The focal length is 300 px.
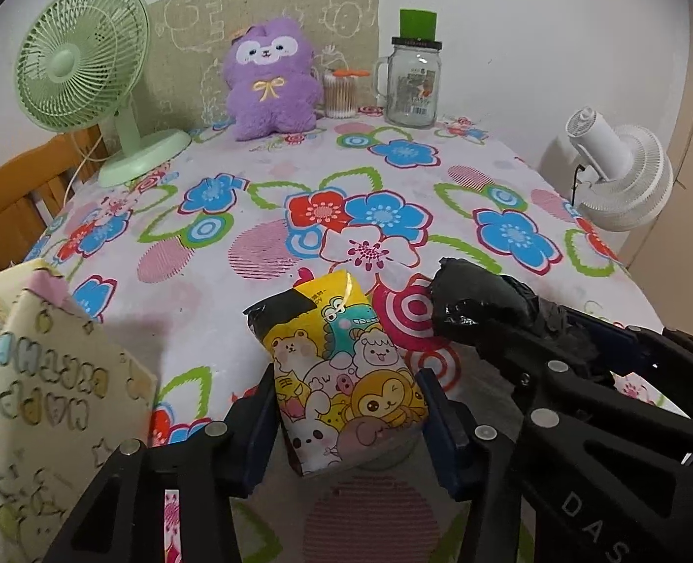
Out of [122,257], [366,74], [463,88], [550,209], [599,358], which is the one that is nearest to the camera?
[599,358]

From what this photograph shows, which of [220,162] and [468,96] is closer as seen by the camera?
[220,162]

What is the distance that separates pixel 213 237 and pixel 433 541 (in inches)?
9.69

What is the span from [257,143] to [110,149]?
0.380 m

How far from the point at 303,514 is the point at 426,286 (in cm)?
14.6

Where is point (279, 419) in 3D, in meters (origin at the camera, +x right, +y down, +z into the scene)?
(-0.024, 0.049, 0.099)

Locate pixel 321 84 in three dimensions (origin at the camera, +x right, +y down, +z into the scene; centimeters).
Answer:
(-3.8, -29.9, 38.8)

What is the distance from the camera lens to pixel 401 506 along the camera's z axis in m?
0.101

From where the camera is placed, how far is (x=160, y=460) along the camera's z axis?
0.061m

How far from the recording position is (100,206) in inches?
11.67

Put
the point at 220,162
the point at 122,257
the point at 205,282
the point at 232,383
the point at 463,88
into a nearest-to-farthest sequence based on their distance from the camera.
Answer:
the point at 232,383
the point at 205,282
the point at 122,257
the point at 220,162
the point at 463,88

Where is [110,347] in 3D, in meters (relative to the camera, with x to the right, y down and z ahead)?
(-0.104, 0.028, 0.101)

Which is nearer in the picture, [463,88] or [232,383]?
[232,383]

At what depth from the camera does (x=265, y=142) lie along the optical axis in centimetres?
37.0

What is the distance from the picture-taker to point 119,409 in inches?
3.86

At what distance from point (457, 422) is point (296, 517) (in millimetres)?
82

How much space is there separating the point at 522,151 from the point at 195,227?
710mm

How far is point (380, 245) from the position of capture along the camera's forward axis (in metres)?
0.214

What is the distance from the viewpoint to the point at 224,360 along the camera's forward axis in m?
0.152

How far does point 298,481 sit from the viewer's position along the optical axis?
110 millimetres

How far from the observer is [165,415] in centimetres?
12.8

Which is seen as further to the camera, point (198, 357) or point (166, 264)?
point (166, 264)

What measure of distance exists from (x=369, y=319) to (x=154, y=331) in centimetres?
14.2
